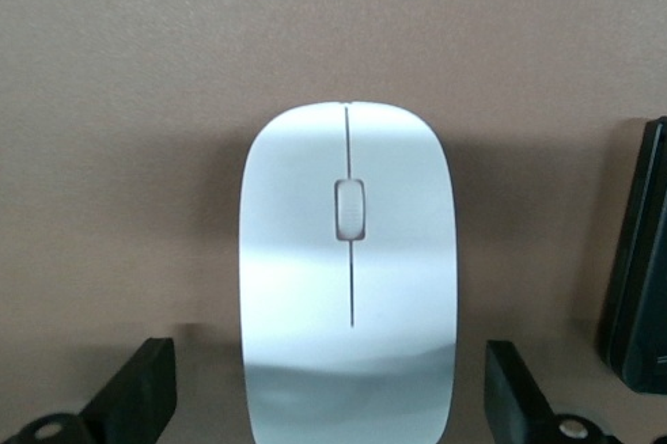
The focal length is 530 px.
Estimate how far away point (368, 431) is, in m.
0.15
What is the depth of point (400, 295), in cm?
14.1
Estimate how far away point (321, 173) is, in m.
0.14
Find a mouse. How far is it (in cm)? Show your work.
Location: (348, 291)
Edge pixels: (239, 287), (457, 287)
Apparent span = 457 - 239 = 218 px
Physical span ≈ 5.9 cm
Depth = focal length × physical span / apparent span = 530 × 5.9 / 218 = 14.3 cm
